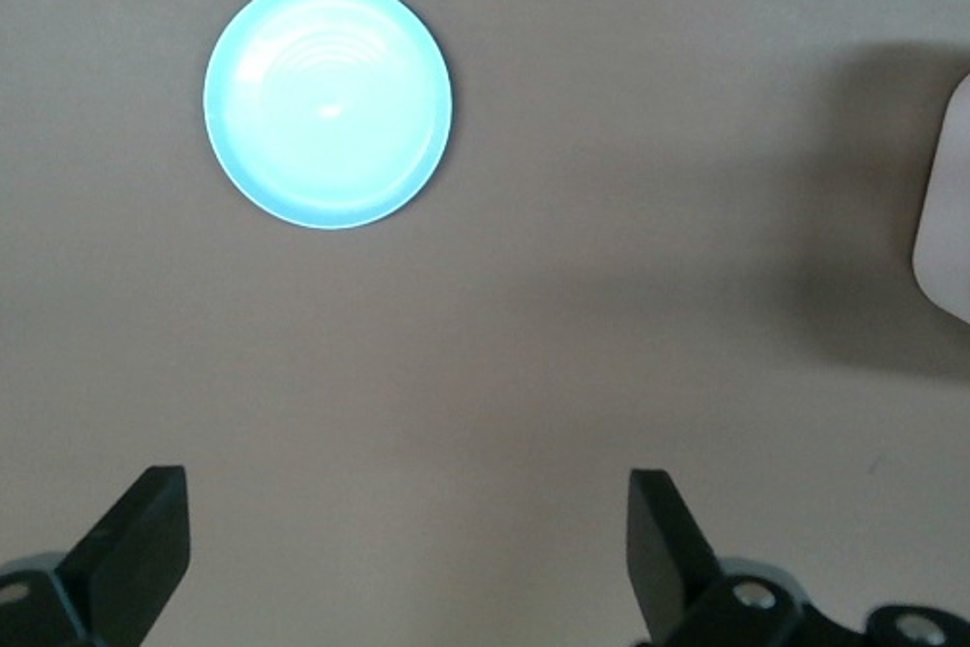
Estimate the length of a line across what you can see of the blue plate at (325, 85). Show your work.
Real size ~ 18.4 cm
Opposite edges: (205, 103), (451, 103)
Apparent size = 451 - 205 = 246 px
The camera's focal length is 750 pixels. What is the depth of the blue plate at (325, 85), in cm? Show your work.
Distance = focal length * real size / apparent size = 750 * 18.4 / 246 = 56.1 cm
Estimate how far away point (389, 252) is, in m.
0.594
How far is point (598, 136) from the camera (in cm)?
57.4
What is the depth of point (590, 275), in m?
0.593
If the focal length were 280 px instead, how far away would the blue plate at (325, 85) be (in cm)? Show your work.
Distance = focal length * real size / apparent size = 280 * 18.4 / 246 = 20.9 cm
